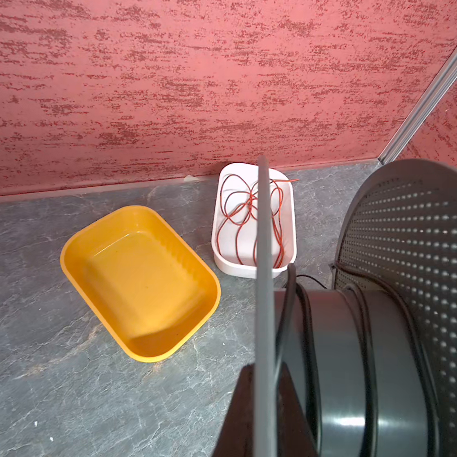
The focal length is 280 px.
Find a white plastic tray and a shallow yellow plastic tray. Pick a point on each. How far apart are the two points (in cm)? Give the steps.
White plastic tray: pixel (221, 260), depth ≈ 48.8 cm
Shallow yellow plastic tray: pixel (144, 282), depth ≈ 49.6 cm
Offset across the image ≈ 14.4 cm
Depth offset = 49.6 − 48.8 = 0.8 cm
Straight-line distance = √(offset across the image² + depth offset²) = √(14.4² + 0.8²) = 14.4 cm
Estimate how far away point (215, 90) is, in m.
0.518
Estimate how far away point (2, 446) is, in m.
0.349
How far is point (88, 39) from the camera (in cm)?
39.0
